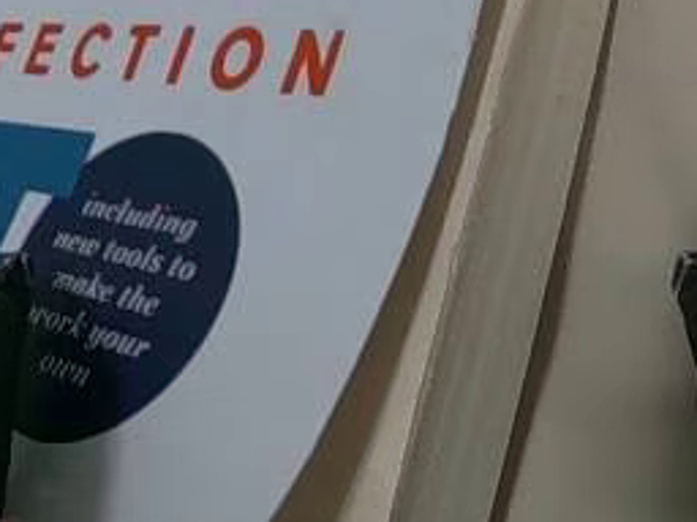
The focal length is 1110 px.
Would you say the spot at (415,466) is behind the spot at (140,23), depth-wise, from the camera's view? Write 1 for yes and 0 for no. 0
From where this photo was taken, how far away is the spot at (692,134) in cm? 11.2
Measure the straight-line distance from the spot at (227,381) to the spot at (692,134). (Unit: cm) 5.2
How far does the spot at (415,466) sit from the spot at (189,229) in cm? 3.0
